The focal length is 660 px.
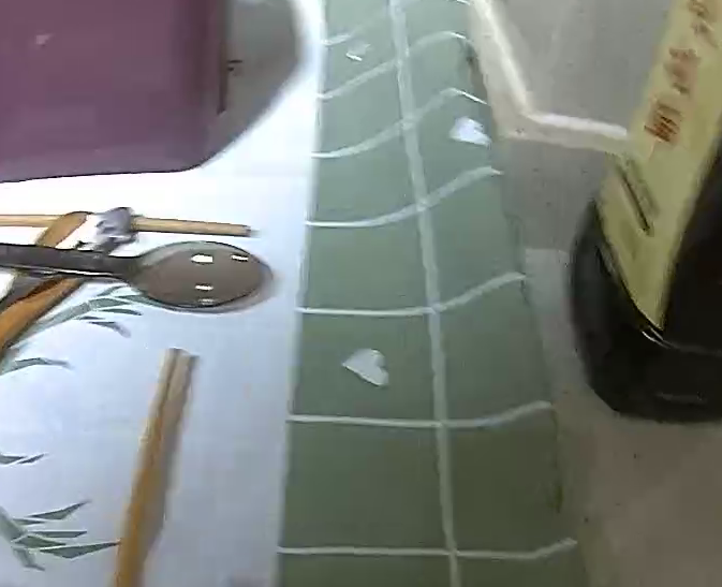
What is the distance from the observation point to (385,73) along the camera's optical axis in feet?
1.029

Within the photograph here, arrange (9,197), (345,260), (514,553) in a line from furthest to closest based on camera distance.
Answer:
1. (9,197)
2. (345,260)
3. (514,553)

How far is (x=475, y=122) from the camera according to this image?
0.848 feet

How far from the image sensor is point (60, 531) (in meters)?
0.169

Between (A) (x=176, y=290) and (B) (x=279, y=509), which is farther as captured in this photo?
(A) (x=176, y=290)

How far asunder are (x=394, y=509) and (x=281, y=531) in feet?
0.110

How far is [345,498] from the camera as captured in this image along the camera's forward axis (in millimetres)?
185

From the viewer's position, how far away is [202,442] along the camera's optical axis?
7.70 inches

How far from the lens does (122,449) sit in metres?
0.192

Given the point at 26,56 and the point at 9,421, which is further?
the point at 26,56

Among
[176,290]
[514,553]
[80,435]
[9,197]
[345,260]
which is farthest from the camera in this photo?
[9,197]

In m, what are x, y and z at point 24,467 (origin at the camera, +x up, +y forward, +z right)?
(-0.050, 0.184, -0.107)

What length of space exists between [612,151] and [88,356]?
0.686 ft

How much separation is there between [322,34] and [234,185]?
0.130 metres

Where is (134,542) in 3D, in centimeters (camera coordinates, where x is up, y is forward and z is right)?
(-6.8, 16.9, -6.5)

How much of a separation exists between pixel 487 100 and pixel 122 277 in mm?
161

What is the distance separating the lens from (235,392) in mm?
211

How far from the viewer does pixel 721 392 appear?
0.203m

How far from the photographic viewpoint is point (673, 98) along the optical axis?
0.172 m

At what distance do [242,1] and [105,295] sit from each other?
0.705 ft

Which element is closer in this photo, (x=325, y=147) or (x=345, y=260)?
(x=345, y=260)

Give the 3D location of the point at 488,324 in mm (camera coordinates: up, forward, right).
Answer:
(-10, 220, 43)

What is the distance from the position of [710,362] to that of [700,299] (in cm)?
2.7
